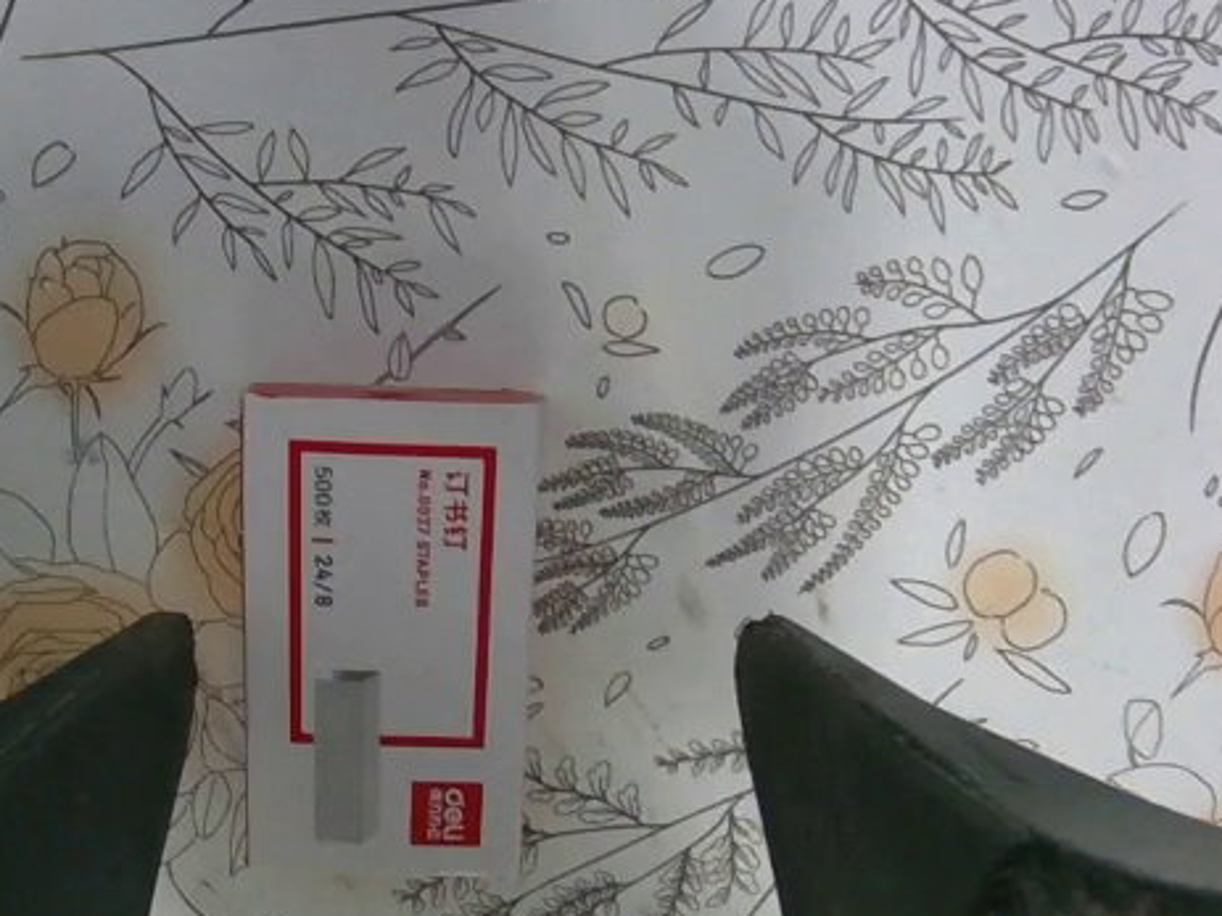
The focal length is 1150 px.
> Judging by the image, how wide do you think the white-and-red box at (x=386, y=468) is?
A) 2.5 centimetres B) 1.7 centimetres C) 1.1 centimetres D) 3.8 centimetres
D)
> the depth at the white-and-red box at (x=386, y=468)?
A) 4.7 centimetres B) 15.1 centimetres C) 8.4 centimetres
B)
